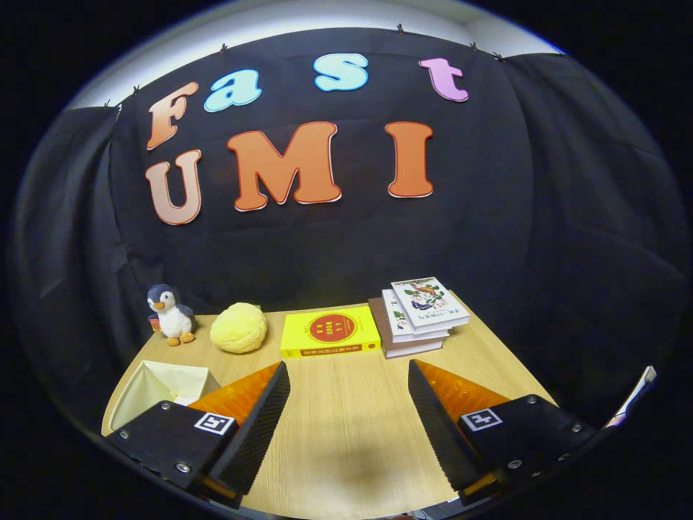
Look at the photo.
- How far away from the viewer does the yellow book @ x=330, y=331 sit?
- 60.7 centimetres.
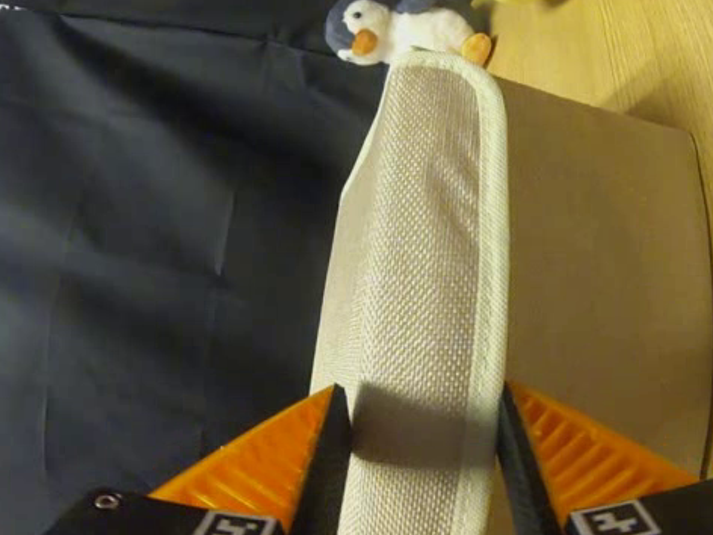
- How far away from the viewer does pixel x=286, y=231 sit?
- 104.7 centimetres.
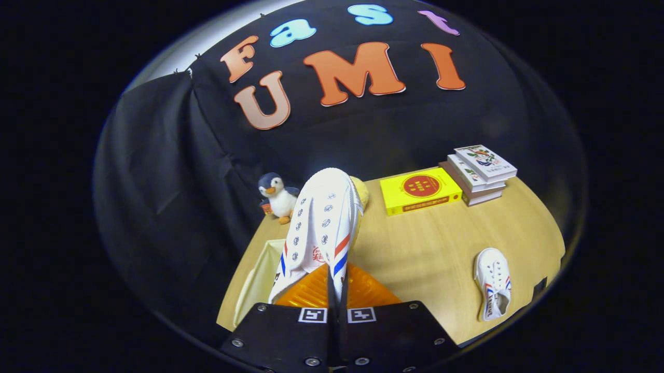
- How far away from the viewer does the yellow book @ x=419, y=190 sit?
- 53.1 centimetres.
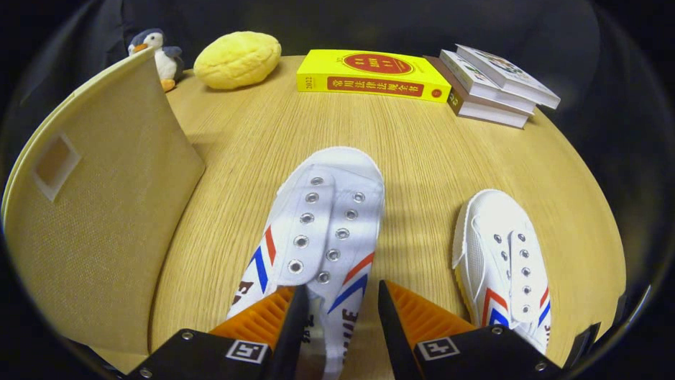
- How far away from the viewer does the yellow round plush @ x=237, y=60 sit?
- 32.0 centimetres.
